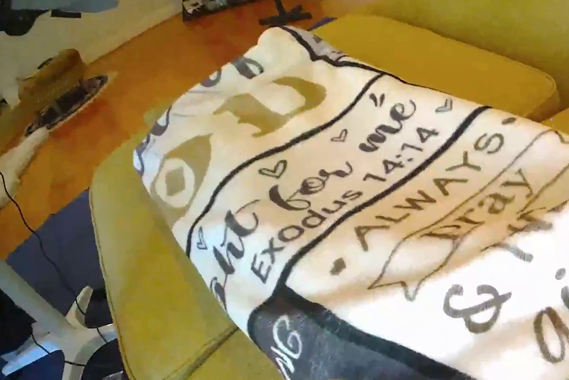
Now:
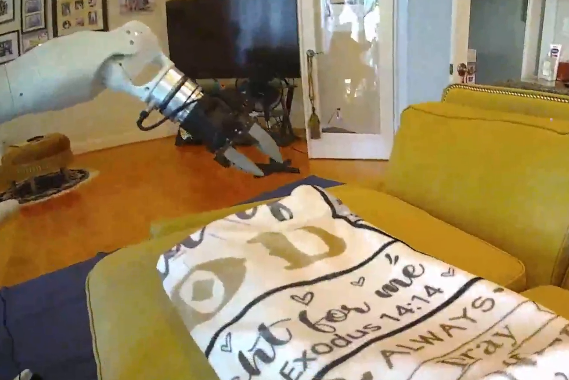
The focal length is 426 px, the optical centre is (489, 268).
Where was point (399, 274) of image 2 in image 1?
[386, 118]
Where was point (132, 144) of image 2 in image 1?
[142, 34]
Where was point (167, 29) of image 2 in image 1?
out of view
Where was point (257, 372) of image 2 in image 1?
[231, 270]
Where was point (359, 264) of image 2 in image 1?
[341, 114]
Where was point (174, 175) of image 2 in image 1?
[188, 53]
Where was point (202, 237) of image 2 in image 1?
[168, 119]
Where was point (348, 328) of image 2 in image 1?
[325, 200]
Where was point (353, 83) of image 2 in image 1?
out of view
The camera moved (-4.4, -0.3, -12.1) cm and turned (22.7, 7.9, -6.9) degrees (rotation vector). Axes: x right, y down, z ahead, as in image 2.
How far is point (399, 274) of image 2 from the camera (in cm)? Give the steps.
Match in image 1: (386, 118)
Lens distortion: small
Corrected for the turn = (386, 118) rotated by (-22.7, -7.9, 6.9) degrees = (338, 276)
Disparity in x = 338 - 399 = -61 px
Pixels from centre = 338 - 489 = -151 px
Depth = (focal length × move right - pixels from centre × move ahead) / disparity = (426 × (-4.4) - (-151) × (-12.1)) / (-61) = (-1874.4 - 1827.1) / (-61) = -3701.5 / (-61) = 60.7 cm
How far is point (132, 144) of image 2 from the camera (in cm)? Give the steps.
Match in image 1: (142, 34)
Lens distortion: too large to triangulate
Estimated depth ≈ 405.1 cm
